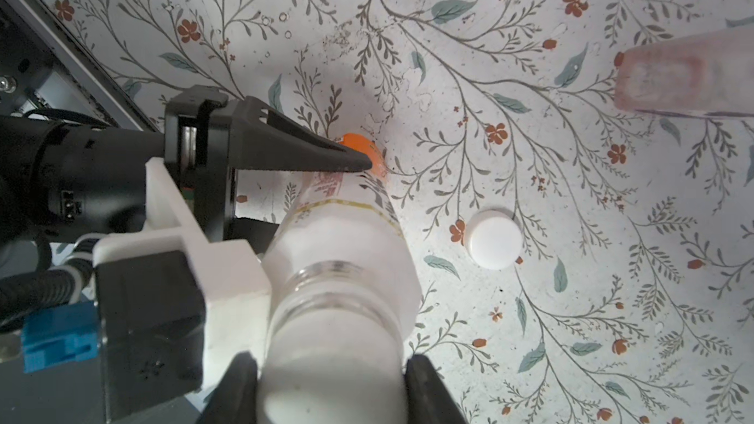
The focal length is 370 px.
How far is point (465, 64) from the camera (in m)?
0.26
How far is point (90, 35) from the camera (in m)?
0.27
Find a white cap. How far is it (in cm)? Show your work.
Position in the image: (491, 231)
Edges: (471, 218), (514, 261)
Size in the image = √((514 - 471)² + (261 - 218)²) = 61 px
True size ≈ 4.3 cm
Depth = focal length · true size / size in the image = 370 · 4.3 / 61 = 26.1 cm
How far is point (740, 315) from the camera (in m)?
0.28
